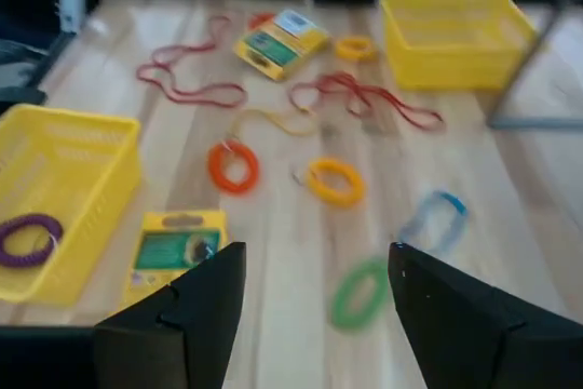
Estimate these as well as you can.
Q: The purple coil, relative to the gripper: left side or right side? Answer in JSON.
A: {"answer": "left"}
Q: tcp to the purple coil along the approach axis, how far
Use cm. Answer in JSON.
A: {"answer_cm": 16.0}
